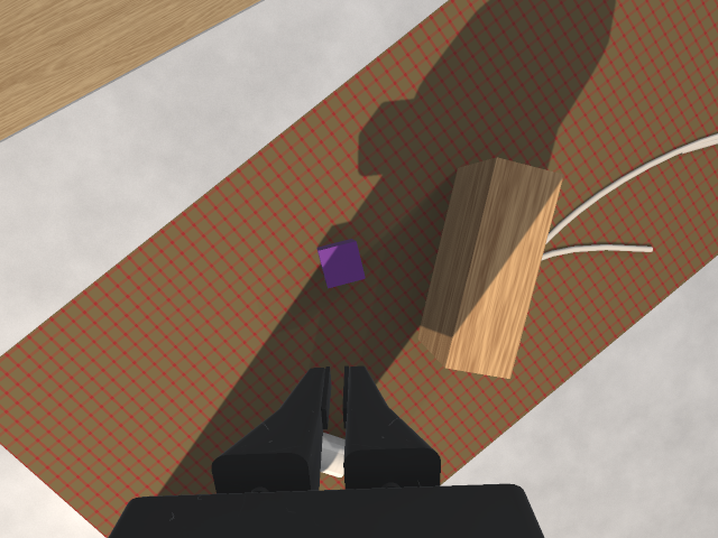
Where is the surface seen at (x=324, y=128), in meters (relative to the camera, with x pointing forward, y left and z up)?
(0.294, 0.024, 0.098)

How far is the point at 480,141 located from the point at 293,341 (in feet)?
0.659

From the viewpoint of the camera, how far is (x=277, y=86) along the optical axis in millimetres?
287

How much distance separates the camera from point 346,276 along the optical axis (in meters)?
0.284

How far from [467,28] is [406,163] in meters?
0.102

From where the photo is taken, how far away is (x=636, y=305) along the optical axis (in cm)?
34.7

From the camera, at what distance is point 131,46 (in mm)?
806

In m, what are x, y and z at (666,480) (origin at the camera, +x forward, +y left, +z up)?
(0.375, -0.272, -0.187)

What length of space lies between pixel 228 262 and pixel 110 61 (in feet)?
2.443

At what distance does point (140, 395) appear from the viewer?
301 millimetres

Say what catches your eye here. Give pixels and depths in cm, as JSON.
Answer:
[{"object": "block", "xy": [341, 262], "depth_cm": 28.2}]

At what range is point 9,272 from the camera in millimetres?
280

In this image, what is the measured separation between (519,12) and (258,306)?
0.281 m

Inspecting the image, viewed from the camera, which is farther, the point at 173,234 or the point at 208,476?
the point at 208,476

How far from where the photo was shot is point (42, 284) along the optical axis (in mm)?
283

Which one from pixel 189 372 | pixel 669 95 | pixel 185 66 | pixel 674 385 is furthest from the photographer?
pixel 674 385

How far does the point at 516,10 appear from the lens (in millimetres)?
302

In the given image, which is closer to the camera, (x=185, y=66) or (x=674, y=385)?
(x=185, y=66)
